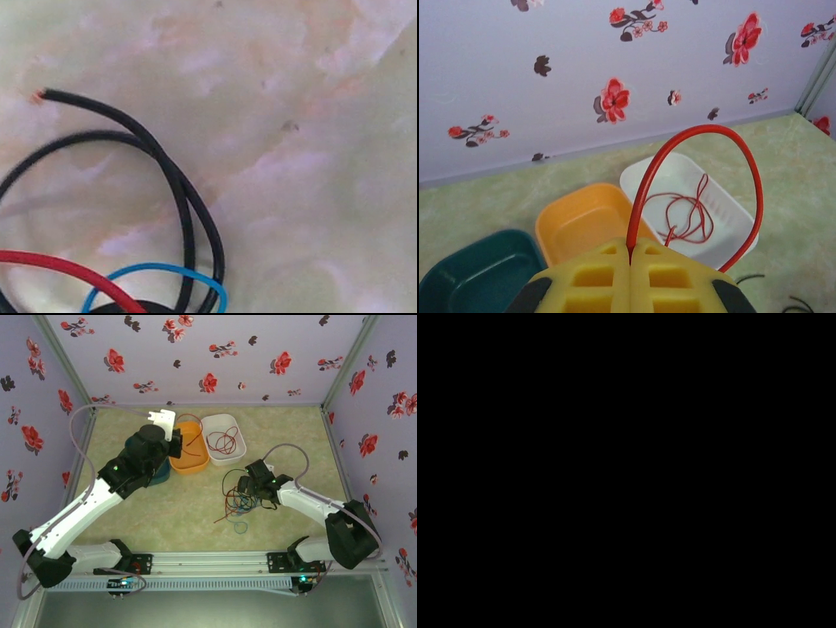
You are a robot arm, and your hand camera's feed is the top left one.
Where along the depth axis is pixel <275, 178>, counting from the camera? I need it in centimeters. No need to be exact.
14 centimeters

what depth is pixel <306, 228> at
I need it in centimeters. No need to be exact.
14 centimeters

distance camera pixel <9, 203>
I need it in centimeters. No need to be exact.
14 centimeters

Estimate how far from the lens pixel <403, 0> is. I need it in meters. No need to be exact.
0.14 meters

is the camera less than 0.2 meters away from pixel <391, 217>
yep

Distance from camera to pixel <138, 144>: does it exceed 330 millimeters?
nope

